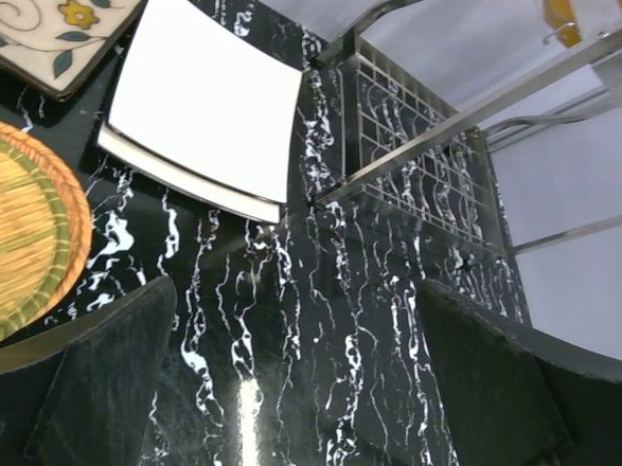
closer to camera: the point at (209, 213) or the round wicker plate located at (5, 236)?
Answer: The round wicker plate located at (5, 236) is closer to the camera.
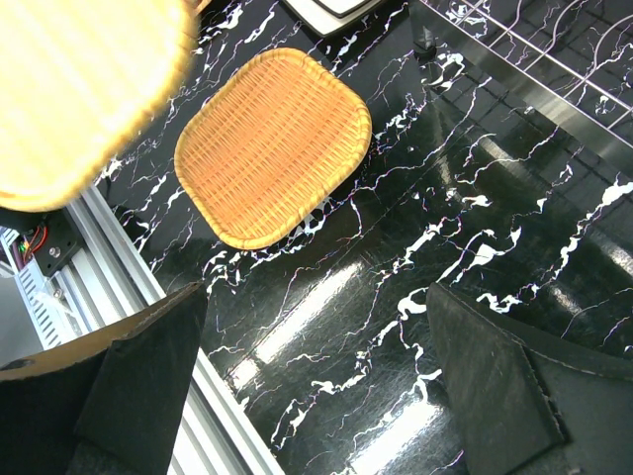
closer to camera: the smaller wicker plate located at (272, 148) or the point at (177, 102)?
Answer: The smaller wicker plate located at (272, 148) is closer to the camera.
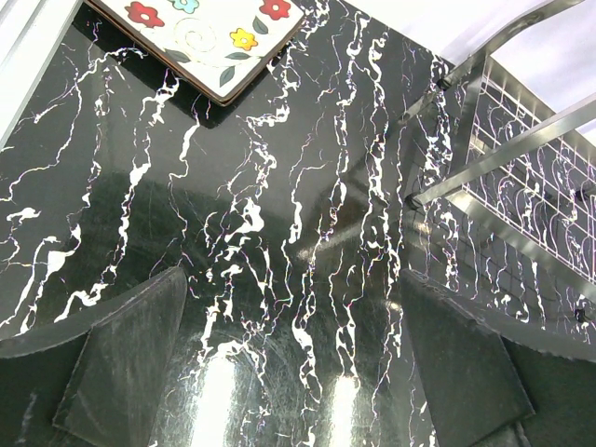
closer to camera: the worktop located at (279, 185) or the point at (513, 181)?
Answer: The worktop located at (279, 185) is closer to the camera.
